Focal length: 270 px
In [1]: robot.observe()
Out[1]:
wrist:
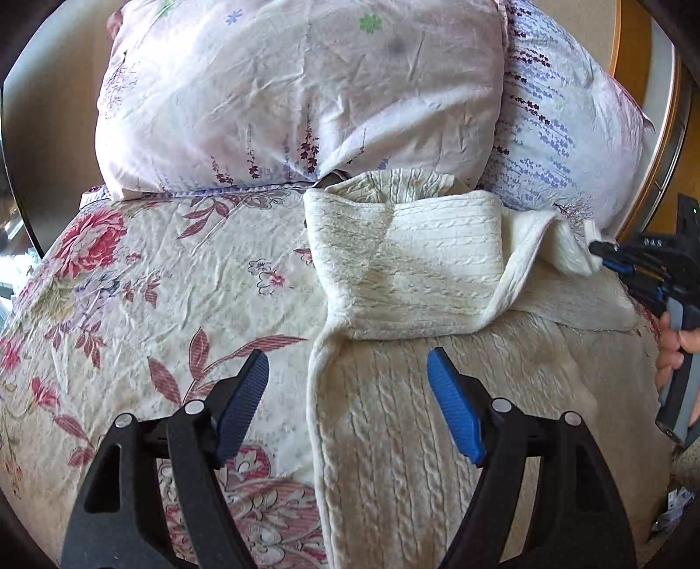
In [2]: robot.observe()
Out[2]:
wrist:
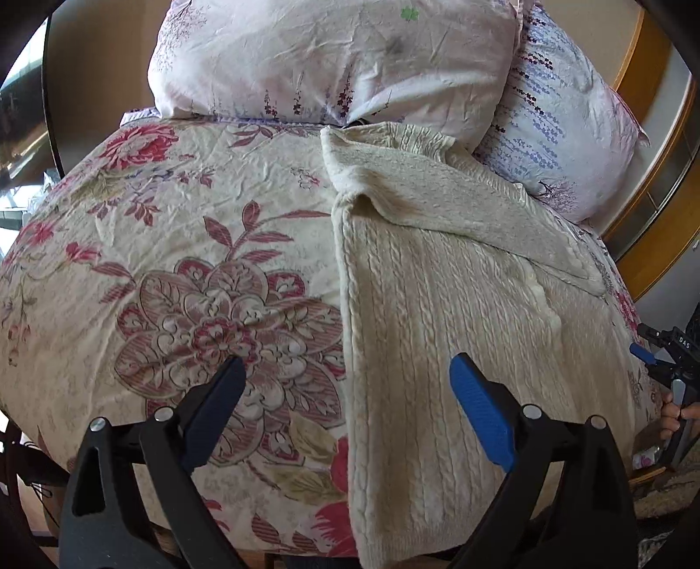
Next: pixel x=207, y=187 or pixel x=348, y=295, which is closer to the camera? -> Pixel x=348, y=295 is in front.
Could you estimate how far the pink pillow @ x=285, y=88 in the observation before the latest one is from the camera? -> 0.196 m or so.
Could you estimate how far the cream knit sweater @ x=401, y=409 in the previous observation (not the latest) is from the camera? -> 0.137 m, roughly.
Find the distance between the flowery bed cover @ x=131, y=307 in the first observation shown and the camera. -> The flowery bed cover @ x=131, y=307 in the first observation shown sits about 0.164 m away.
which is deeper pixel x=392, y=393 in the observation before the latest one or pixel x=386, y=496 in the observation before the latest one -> I'd go with pixel x=392, y=393 in the observation before the latest one.
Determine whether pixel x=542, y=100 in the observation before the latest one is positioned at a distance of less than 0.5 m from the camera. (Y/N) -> Y
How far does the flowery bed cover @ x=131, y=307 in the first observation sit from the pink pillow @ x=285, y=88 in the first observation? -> About 0.235 m, straight-line.
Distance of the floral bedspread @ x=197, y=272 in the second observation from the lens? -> Around 0.162 m.
